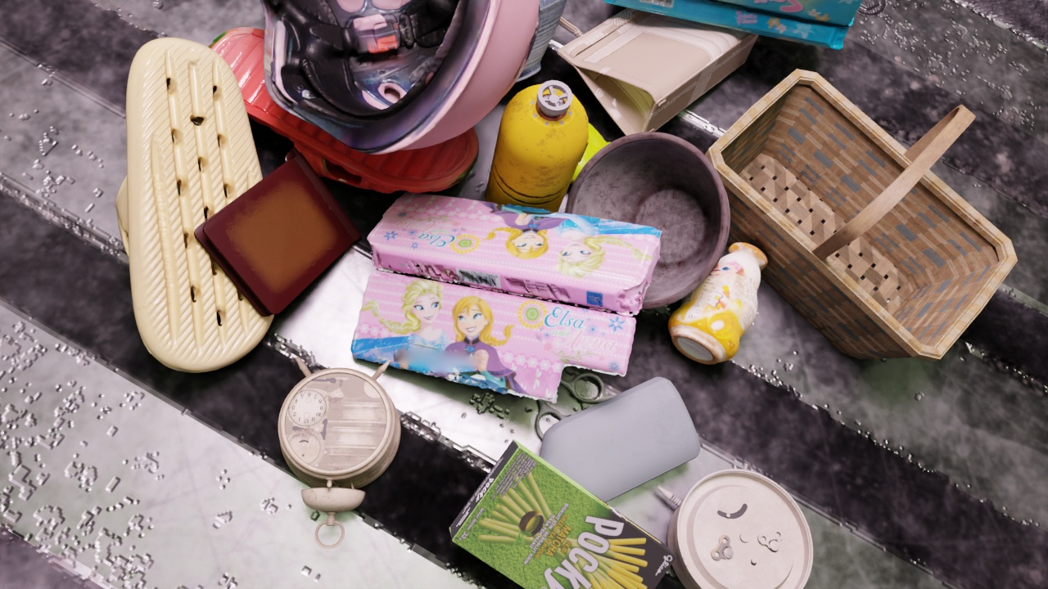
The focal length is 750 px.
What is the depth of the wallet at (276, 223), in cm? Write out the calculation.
Opposite edges: (228, 276), (331, 194)
Physical size across the view ≈ 10.6 cm
Size in the image = √((331 - 228)² + (276 - 194)²) = 132 px
Distance from the camera = focal length × physical size / size in the image = 750 × 10.6 / 132 = 60.2 cm
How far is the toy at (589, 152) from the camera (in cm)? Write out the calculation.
Opposite edges: (589, 124), (571, 182)
Physical size across the view ≈ 5.7 cm
Size in the image = √((589 - 571)² + (182 - 124)²) = 61 px
Distance from the camera = focal length × physical size / size in the image = 750 × 5.7 / 61 = 70.1 cm
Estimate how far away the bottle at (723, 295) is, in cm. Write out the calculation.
Opposite edges: (767, 258), (684, 355)
Physical size across the view ≈ 11.0 cm
Size in the image = √((767 - 684)² + (355 - 258)²) = 128 px
Distance from the camera = focal length × physical size / size in the image = 750 × 11.0 / 128 = 64.5 cm
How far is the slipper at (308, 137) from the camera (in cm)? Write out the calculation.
Opposite edges: (209, 44), (471, 168)
Physical size across the view ≈ 25.4 cm
Size in the image = √((471 - 209)² + (168 - 44)²) = 290 px
Distance from the camera = focal length × physical size / size in the image = 750 × 25.4 / 290 = 65.7 cm
